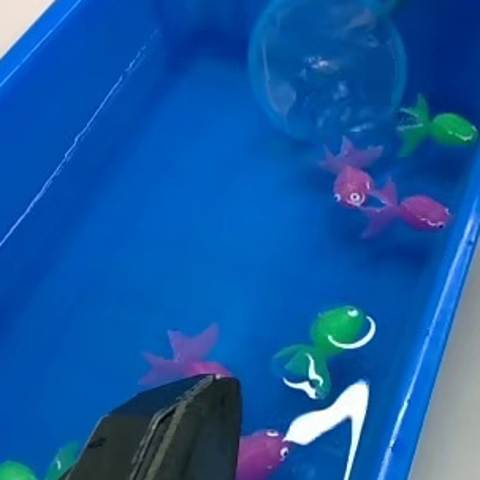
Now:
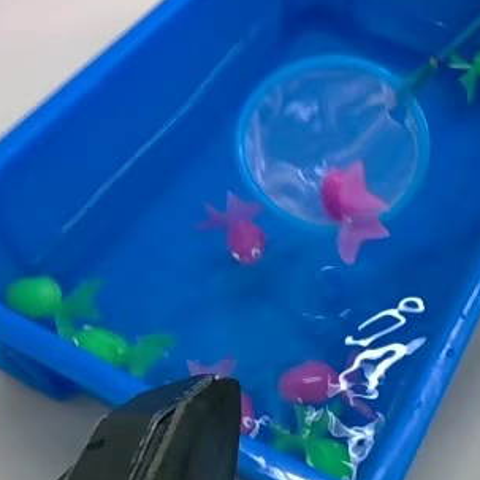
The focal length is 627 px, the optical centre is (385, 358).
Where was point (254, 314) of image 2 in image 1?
hidden
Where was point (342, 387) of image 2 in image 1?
moved
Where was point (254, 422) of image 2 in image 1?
out of view
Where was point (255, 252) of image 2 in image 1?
moved
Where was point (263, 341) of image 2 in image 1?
hidden
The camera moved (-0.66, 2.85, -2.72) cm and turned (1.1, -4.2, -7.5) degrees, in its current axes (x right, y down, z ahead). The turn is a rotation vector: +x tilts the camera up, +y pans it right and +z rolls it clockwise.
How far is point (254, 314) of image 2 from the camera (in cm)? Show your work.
In image 1: hidden, so can't triangulate
Depth ≈ 25.8 cm
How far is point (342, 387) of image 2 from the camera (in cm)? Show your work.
In image 1: it moved, so can't triangulate
Depth ≈ 24.5 cm
